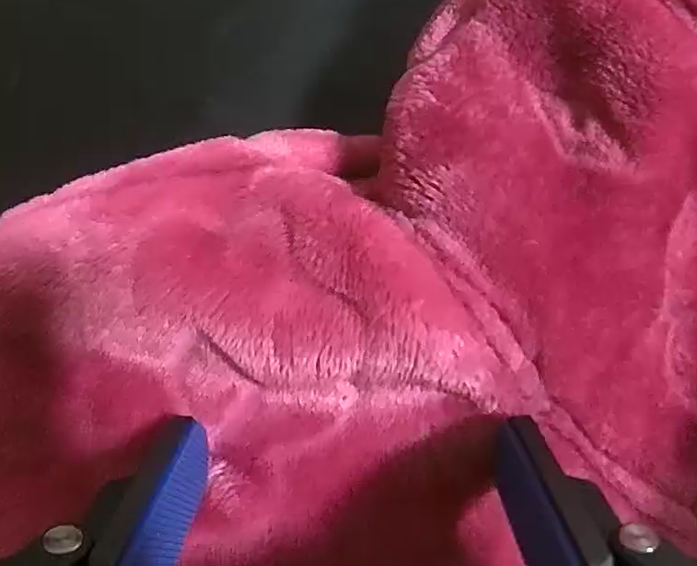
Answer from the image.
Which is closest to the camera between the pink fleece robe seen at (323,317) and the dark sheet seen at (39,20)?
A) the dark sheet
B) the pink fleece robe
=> B) the pink fleece robe
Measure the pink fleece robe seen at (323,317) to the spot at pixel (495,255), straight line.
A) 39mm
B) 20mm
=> A) 39mm
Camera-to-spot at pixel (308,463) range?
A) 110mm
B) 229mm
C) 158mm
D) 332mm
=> A) 110mm
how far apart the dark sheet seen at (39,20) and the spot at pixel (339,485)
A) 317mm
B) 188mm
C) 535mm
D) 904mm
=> B) 188mm
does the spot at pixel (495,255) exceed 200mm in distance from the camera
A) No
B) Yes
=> A) No
